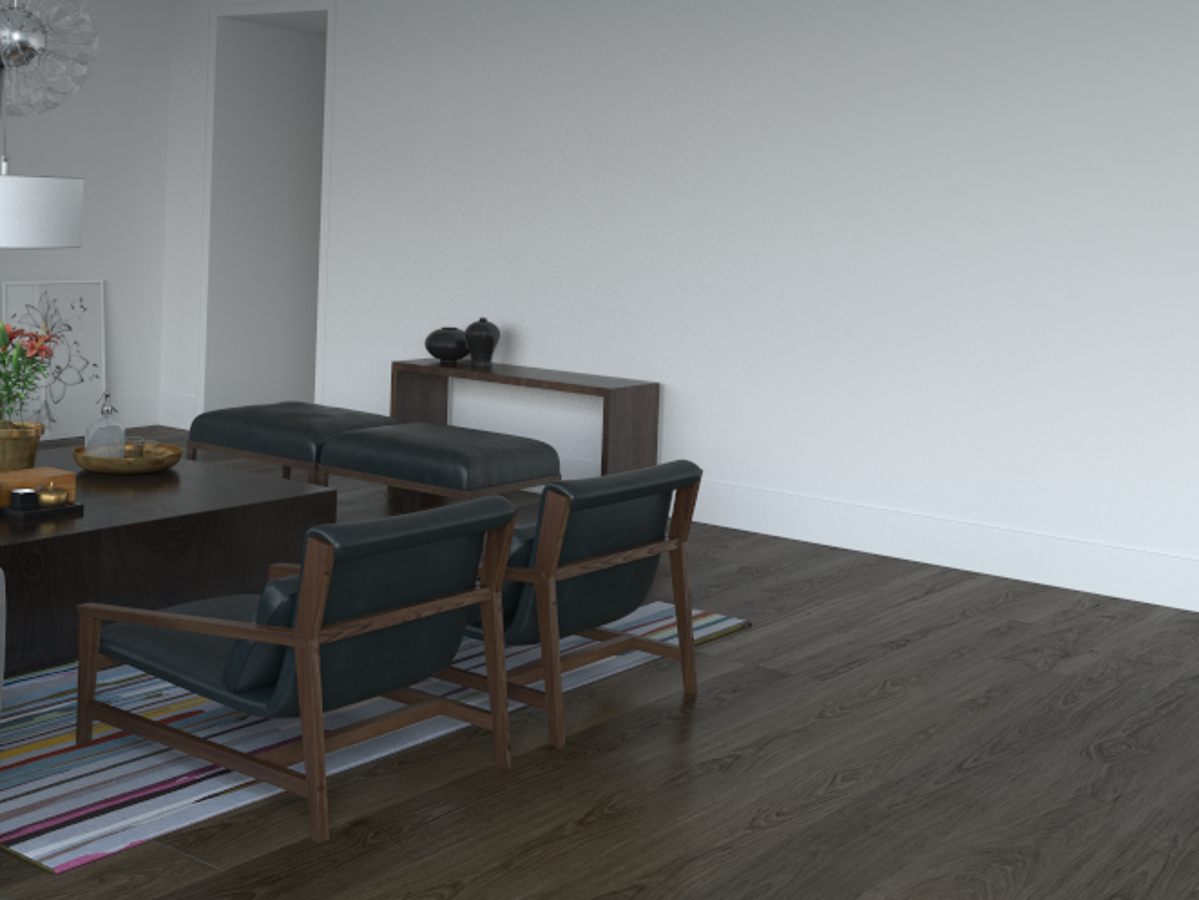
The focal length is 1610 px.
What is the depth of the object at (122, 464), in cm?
591.3
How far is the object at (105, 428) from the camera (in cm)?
587.2
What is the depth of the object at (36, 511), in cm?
507.7
